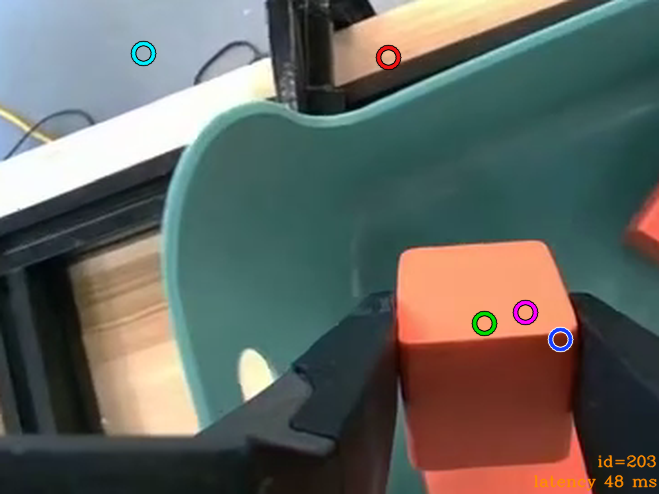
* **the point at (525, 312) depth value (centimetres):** 8.9
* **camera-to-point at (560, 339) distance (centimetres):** 8.5
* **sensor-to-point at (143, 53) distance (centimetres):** 124.4
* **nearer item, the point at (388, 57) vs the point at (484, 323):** point at (484, 323)
